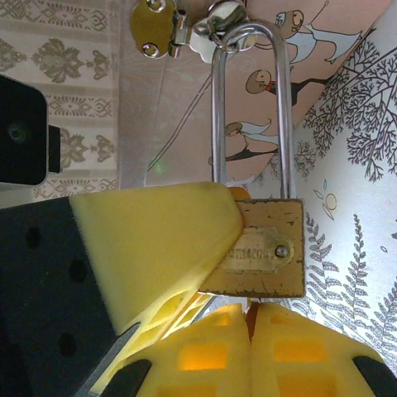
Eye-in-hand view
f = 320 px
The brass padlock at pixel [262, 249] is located 2.6cm from the end effector's fingertips.
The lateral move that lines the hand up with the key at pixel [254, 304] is 0.1cm to the right.
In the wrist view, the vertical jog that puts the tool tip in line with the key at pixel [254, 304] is 0.9cm up.
